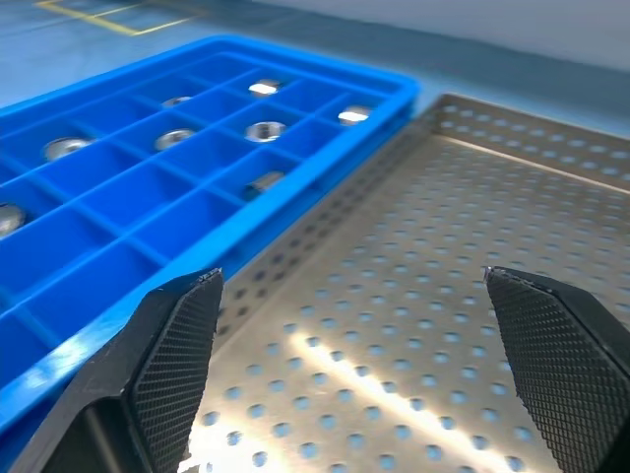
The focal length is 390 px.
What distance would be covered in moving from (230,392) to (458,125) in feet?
1.02

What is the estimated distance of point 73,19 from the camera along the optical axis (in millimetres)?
769

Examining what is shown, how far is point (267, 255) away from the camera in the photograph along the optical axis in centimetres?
21.4

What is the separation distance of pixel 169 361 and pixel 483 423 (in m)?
0.18

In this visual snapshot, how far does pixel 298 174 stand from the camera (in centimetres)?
24.9

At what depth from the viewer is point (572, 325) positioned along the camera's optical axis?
0.226 feet

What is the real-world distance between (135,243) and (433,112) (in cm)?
28.2

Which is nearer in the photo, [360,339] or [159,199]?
[360,339]

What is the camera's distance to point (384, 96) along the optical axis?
1.132 ft

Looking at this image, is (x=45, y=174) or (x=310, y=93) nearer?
(x=45, y=174)

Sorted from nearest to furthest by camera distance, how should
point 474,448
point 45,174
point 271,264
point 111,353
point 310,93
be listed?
point 111,353 → point 474,448 → point 271,264 → point 45,174 → point 310,93

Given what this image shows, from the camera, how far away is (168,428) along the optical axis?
0.219 feet

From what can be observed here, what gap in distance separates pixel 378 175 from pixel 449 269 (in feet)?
0.30

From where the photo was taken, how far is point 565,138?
32.5 cm

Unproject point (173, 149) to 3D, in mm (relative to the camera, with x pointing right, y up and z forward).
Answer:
(-103, 65, 293)

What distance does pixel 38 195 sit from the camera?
0.27 m

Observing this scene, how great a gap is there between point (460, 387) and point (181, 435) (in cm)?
16.7

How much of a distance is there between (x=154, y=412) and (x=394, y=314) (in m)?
0.19

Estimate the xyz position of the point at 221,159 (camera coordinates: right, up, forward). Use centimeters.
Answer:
(-7.5, 6.5, 32.9)

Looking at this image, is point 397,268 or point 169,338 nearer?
point 169,338

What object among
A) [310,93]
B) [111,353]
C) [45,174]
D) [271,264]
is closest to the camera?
[111,353]

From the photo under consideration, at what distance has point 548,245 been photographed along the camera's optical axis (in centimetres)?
27.7

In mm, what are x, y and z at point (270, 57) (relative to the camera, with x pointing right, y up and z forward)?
(-42, 188, 410)
